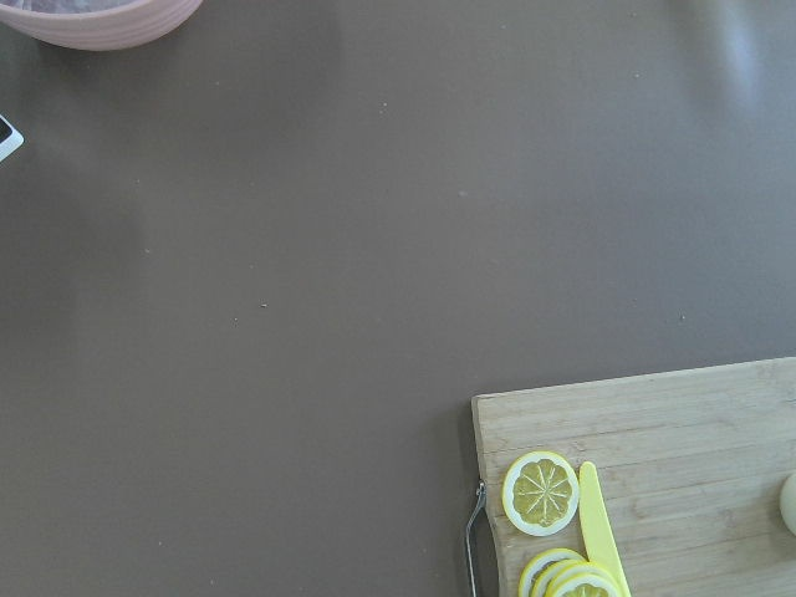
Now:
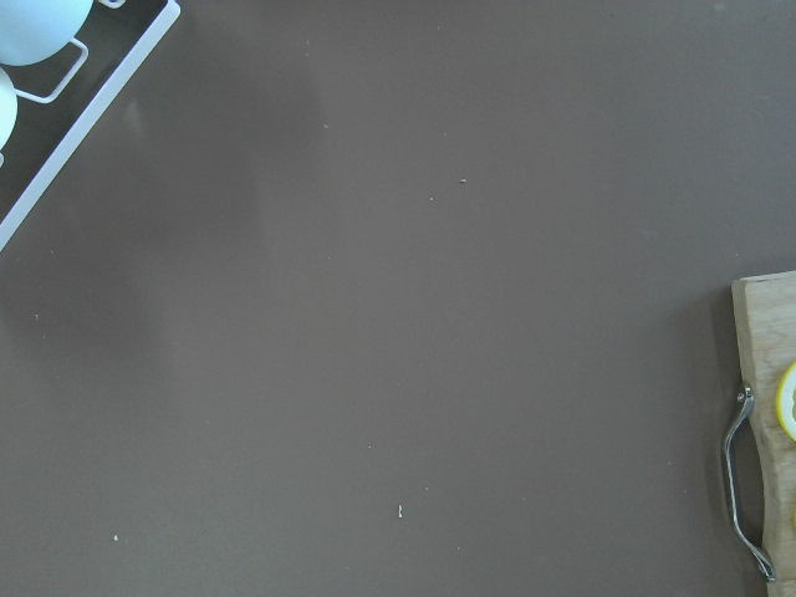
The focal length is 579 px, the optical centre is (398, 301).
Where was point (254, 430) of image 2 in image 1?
[105, 498]
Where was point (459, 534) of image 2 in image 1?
out of view
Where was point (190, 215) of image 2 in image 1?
[69, 278]
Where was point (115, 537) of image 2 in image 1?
out of view
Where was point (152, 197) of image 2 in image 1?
[31, 256]
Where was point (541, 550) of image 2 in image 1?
out of view
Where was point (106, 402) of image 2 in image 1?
out of view
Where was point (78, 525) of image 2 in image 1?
out of view
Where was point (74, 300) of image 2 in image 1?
out of view
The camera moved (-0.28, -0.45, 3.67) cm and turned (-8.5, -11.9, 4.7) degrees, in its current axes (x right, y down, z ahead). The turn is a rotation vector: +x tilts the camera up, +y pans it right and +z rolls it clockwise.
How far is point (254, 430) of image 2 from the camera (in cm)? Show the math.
In image 1: (105, 498)
Lens distortion: small
Without the rotation = (105, 498) rotated by (8.5, 11.9, -4.7) degrees = (263, 411)
Disparity in y = 411 - 430 = -19 px
Pixels from centre = 411 - 301 = 110 px
Depth = (focal length * move down - pixels from centre * move ahead) / disparity = (579 * (-0.45) - 110 * 3.67) / (-19) = (-260.55 - 403.7) / (-19) = -664.25 / (-19) = 35.0 cm
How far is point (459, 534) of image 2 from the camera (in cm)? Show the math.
In image 1: out of view, so can't triangulate
Depth ≈ 34.9 cm
